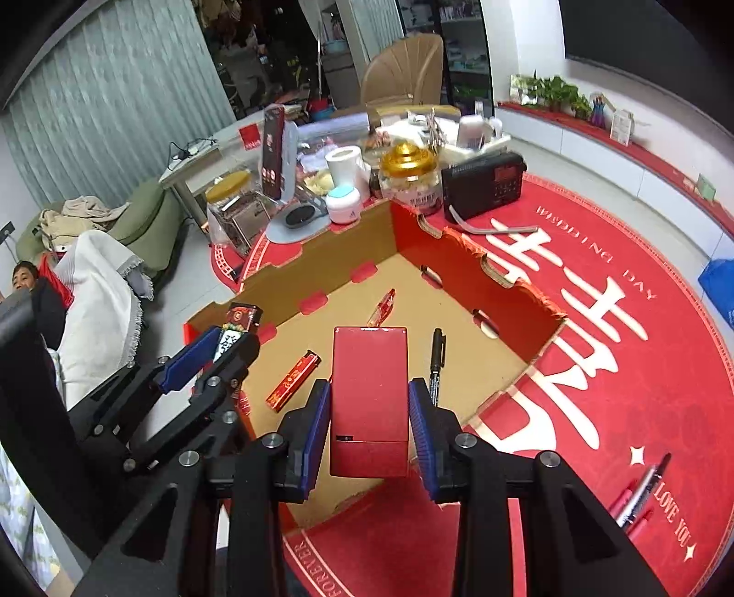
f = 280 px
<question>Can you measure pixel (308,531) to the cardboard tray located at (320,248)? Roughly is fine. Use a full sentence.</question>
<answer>Pixel (308,531) and the cardboard tray located at (320,248) are 30 centimeters apart.</answer>
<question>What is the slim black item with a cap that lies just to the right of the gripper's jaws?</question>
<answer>It is a black marker pen.</answer>
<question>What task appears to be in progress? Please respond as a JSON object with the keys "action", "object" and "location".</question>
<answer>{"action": "picking up or placing", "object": "red box", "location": "open cardboard box"}</answer>
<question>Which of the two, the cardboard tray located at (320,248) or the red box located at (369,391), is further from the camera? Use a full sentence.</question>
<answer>Given the cardboard tray located at (320,248) and the red box located at (369,391), the farther one from the lens is the cardboard tray.</answer>
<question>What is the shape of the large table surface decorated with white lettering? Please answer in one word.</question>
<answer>Round</answer>
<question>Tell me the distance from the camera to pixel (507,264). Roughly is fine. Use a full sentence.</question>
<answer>The distance from the camera to pixel (507,264) comes out to 34 centimeters.</answer>
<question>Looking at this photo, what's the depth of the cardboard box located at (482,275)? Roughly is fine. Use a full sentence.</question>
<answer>The range from the camera to the cardboard box located at (482,275) is 25 centimeters.</answer>
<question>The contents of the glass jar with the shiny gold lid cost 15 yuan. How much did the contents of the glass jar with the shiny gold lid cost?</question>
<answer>15 yuan</answer>
